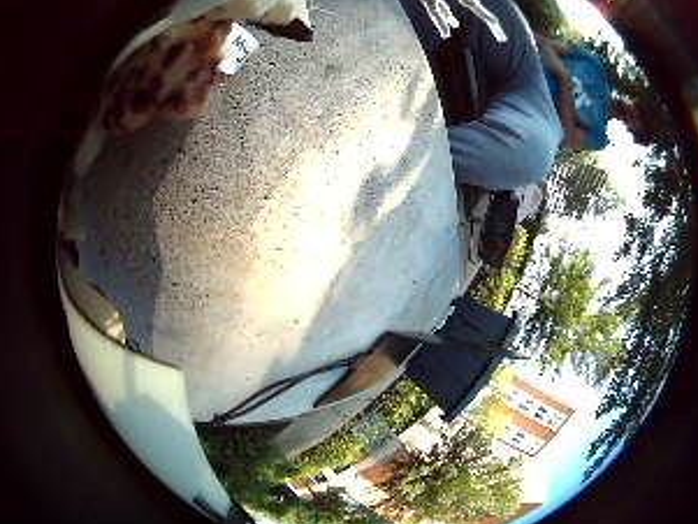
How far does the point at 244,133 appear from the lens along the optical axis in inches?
2.91

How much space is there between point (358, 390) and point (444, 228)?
0.470 metres

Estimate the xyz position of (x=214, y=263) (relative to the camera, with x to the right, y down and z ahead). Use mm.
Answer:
(-89, 3, 100)

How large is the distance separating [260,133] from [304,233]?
75 mm

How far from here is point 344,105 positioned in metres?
0.094

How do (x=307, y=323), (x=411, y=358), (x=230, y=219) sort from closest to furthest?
(x=230, y=219) → (x=307, y=323) → (x=411, y=358)

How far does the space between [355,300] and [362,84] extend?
0.218 m

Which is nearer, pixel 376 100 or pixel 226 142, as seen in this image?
pixel 226 142

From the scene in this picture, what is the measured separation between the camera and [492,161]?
0.679 feet

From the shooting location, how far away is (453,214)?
291 millimetres

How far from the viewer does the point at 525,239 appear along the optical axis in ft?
11.051

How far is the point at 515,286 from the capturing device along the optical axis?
11.158 ft

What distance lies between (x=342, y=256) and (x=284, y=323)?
3.35 inches

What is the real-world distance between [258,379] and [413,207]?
11.35 inches

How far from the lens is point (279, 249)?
0.125 metres

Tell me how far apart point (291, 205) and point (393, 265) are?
0.159 metres

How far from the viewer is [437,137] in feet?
0.540

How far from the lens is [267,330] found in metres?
0.155

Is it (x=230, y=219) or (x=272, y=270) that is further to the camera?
(x=272, y=270)

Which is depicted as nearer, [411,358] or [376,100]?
[376,100]

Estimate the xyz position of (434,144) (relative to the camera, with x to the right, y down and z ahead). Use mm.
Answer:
(104, -144, 168)

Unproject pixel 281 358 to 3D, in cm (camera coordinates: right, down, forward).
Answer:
(-7.9, 11.2, 18.7)

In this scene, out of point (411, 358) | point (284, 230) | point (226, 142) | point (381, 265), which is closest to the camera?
point (226, 142)
